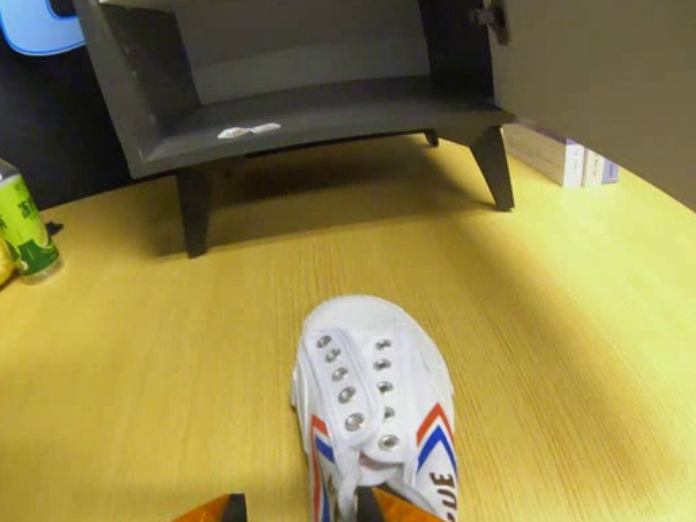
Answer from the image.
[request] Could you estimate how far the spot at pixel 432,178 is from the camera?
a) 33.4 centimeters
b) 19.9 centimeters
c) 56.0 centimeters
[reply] c)
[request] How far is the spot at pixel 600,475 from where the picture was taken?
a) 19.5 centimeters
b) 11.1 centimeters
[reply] a)
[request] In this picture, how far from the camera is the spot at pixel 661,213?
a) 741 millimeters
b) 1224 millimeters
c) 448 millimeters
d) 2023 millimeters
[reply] c)
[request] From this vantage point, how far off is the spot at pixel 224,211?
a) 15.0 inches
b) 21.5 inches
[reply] b)
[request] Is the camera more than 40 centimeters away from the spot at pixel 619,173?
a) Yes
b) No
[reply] a)
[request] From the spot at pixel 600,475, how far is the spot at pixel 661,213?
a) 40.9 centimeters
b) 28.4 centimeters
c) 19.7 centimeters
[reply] a)
